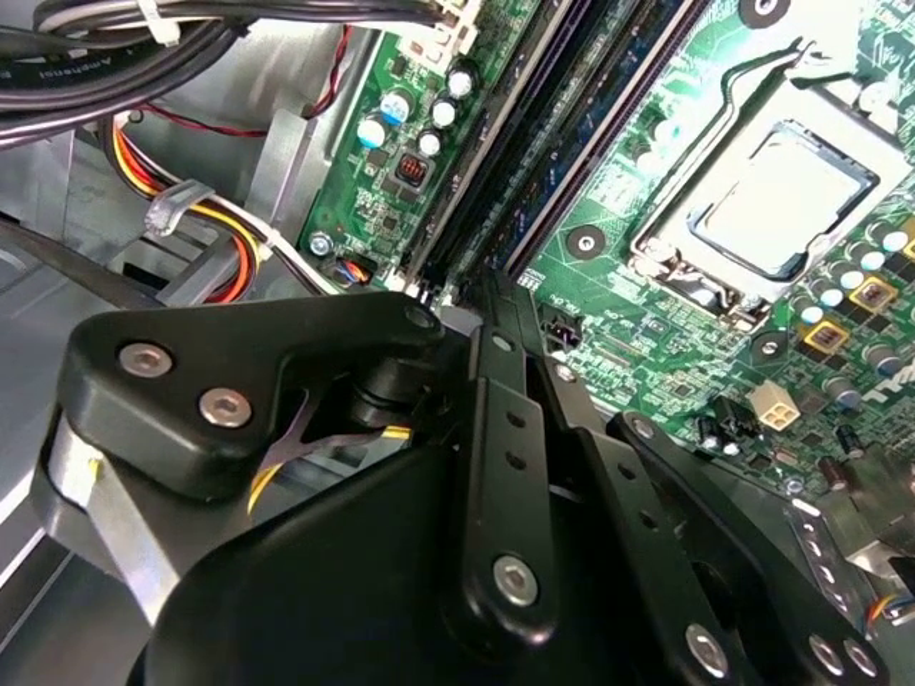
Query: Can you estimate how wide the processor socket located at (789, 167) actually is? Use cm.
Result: It's about 5.2 centimeters across.
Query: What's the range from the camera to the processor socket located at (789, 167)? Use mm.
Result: Estimated at 154 millimeters.
